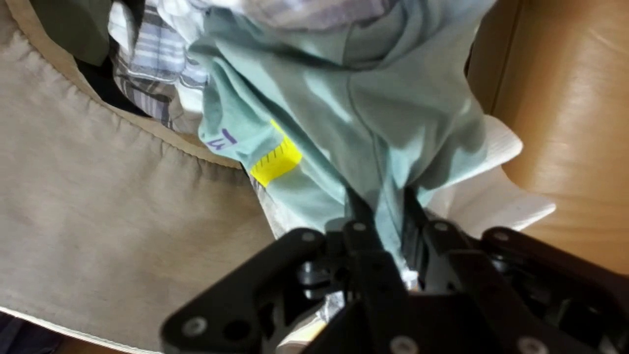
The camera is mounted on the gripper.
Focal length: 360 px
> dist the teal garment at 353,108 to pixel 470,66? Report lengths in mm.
Roughly 753 millimeters in a straight line.
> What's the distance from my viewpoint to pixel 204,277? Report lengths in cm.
It's 30.8 centimeters away.
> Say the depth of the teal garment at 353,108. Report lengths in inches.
Roughly 6.2 inches.
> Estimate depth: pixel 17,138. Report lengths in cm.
Roughly 30.2 centimeters.
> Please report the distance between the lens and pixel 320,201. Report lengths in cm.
Looks like 19.4 centimeters.
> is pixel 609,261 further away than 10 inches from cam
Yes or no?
yes
